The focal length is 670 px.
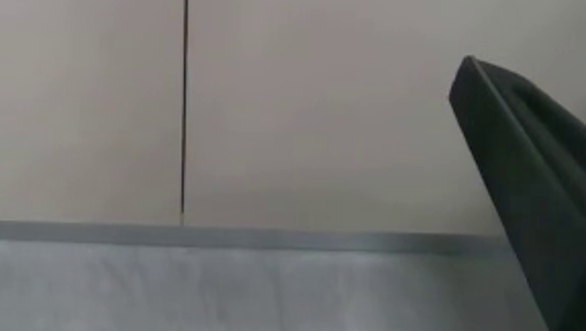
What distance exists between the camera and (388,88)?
64.5cm

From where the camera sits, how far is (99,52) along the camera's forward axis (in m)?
0.573

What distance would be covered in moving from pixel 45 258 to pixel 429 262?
494mm

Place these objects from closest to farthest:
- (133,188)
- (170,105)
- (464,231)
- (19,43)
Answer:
1. (19,43)
2. (170,105)
3. (133,188)
4. (464,231)

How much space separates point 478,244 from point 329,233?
0.743 ft

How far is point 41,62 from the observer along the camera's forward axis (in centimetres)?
57.4

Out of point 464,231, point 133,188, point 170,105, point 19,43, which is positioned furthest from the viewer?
point 464,231

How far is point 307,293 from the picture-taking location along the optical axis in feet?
2.806

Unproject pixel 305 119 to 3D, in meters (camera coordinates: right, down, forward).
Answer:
(0.009, -0.045, 0.664)

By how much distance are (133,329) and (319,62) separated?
0.398 meters

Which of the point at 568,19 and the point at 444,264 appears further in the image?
the point at 444,264

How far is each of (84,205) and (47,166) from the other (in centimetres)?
7.1

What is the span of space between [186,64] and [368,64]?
0.537 ft

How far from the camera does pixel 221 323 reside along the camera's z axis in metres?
0.809

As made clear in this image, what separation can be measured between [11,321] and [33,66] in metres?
0.350

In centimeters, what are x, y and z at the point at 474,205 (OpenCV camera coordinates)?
(19.3, 4.2, 78.5)

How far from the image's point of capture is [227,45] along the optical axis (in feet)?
1.926

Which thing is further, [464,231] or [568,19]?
[464,231]

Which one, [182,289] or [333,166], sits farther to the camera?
[182,289]

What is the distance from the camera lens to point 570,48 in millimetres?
631

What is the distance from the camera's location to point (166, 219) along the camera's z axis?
0.758m

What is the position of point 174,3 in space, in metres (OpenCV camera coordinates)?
(-0.099, -0.136, 0.546)

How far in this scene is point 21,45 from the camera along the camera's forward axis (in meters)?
0.558
